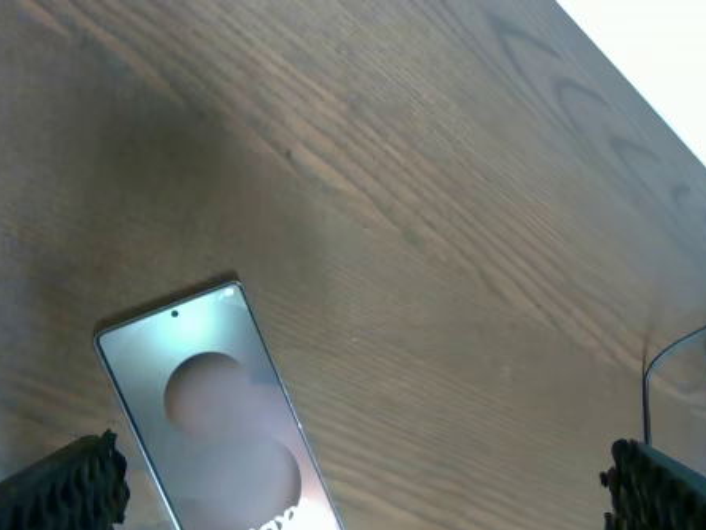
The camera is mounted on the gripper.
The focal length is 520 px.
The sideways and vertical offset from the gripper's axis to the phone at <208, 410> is 0.087 meters to the left and 0.104 meters down.
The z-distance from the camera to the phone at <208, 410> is 0.269 meters.
